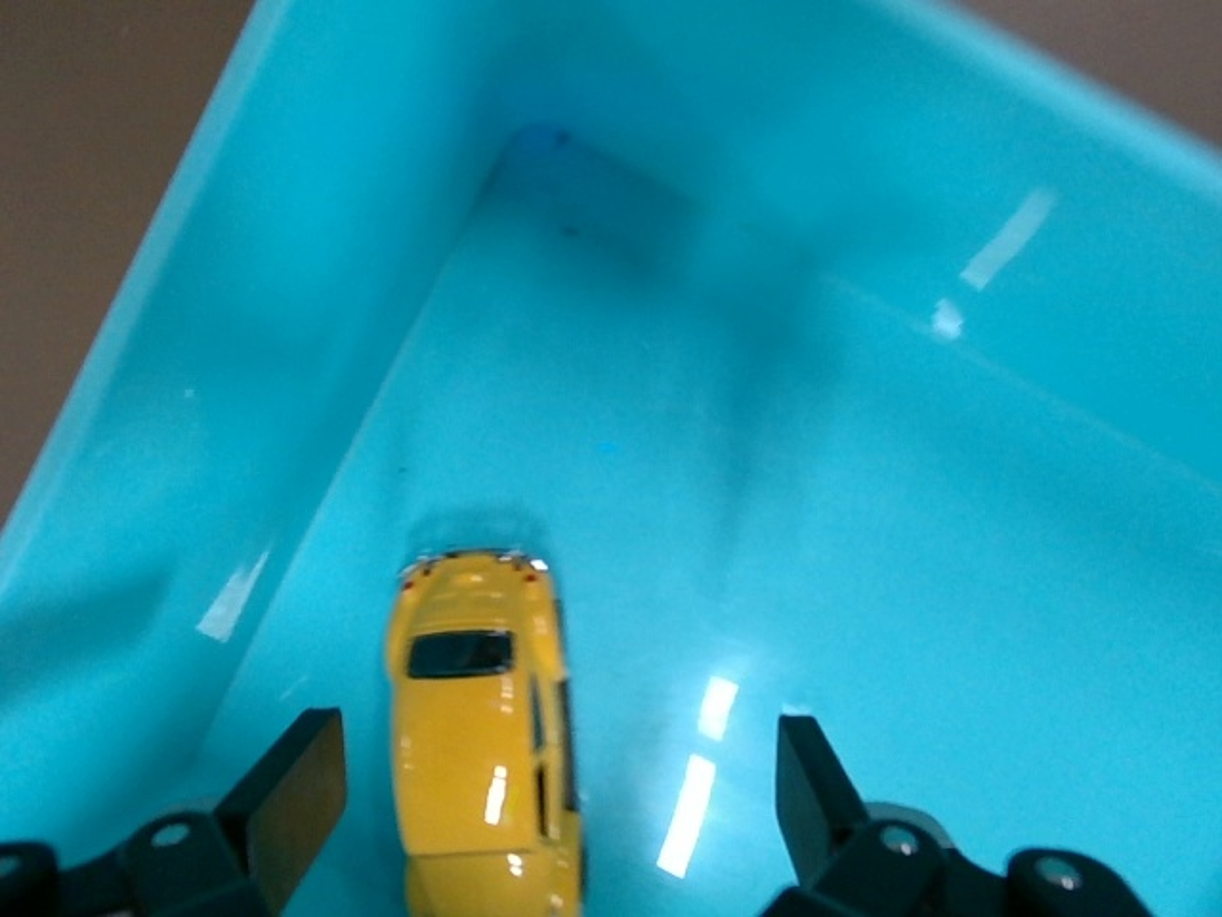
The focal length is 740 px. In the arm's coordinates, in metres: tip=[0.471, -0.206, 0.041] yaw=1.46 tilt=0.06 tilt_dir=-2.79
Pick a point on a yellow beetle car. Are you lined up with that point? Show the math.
Yellow beetle car: at (482, 734)
Going straight down, the gripper lands at: (582, 653)
Error right in the picture ≈ -0.021 m
Error up in the picture ≈ -0.006 m
Picture right, in the arm's axes = (cos(yaw), sin(yaw)) = (cos(1.46), sin(1.46)) = (0.111, 0.994)
Picture up, in the arm's axes = (-sin(yaw), cos(yaw)) = (-0.994, 0.111)
Move = error right × picture right + error up × picture up = -0.021 × (0.111, 0.994) + (-0.006) × (-0.994, 0.111) = (0.004, -0.022) m
Target = tip + move = (0.471, -0.206) + (0.004, -0.022) = (0.475, -0.228) m
Distance to move = √(0.004² + (-0.022)²) = 0.022 m
Lined up (within 0.02 m)? 0.022 ≥ 0.02, so no
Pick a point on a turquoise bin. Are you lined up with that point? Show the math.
Turquoise bin: at (799, 319)
Going straight down, the gripper lands at: (582, 653)
Error right in the picture ≈ 0.064 m
Error up in the picture ≈ 0.097 m
Picture right, in the arm's axes = (cos(yaw), sin(yaw)) = (cos(1.46), sin(1.46)) = (0.111, 0.994)
Picture up, in the arm's axes = (-sin(yaw), cos(yaw)) = (-0.994, 0.111)
Move = error right × picture right + error up × picture up = 0.064 × (0.111, 0.994) + 0.097 × (-0.994, 0.111) = (-0.089, 0.074) m
Target = tip + move = (0.471, -0.206) + (-0.089, 0.074) = (0.382, -0.132) m
Distance to move = √((-0.089)² + 0.074²) = 0.116 m
Lined up (within 0.02 m)? 0.116 ≥ 0.02, so no
